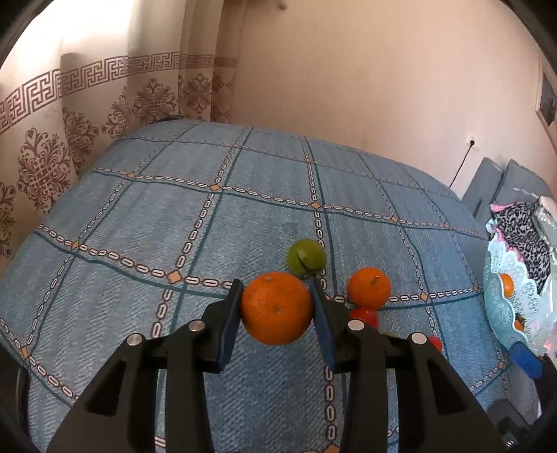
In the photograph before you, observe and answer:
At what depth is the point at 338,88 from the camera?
2.864 feet

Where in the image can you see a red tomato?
(363, 316)

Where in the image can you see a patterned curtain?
(69,139)

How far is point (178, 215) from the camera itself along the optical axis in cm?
20.7

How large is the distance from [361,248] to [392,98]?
1087mm

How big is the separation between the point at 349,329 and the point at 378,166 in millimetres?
450

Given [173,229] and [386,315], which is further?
[173,229]

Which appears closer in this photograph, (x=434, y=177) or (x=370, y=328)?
(x=370, y=328)

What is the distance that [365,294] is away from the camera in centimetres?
16.0

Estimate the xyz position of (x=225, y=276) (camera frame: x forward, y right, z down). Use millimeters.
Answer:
(170, -42, 38)

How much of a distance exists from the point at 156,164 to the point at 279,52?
93.8 cm

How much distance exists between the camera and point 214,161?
29.5 cm

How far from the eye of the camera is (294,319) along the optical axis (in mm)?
97

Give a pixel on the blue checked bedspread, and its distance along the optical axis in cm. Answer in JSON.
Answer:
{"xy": [173, 226], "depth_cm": 19.6}

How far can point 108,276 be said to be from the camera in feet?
0.458

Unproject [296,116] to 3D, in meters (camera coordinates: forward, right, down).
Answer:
(1.000, 0.106, -0.590)

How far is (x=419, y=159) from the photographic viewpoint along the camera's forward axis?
1052 mm

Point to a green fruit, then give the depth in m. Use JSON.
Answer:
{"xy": [306, 256], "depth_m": 0.174}

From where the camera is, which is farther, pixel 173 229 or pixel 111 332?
pixel 173 229

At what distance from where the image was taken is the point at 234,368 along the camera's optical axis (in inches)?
4.78

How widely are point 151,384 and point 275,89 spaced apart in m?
1.148
